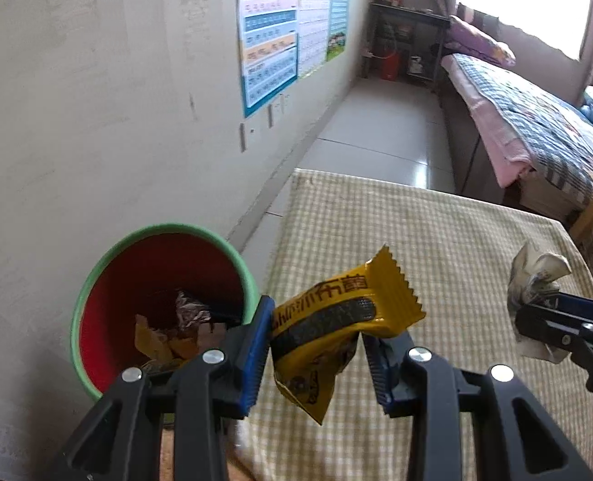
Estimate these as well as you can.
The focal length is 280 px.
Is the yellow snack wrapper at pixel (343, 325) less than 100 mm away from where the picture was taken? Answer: yes
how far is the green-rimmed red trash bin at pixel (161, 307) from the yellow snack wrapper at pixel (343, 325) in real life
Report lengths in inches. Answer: 16.0
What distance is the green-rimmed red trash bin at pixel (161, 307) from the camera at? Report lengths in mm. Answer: 406
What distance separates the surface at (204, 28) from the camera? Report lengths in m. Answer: 0.423
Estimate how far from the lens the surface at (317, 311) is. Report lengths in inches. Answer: 3.5
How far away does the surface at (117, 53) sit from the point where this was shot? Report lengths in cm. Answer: 28.2
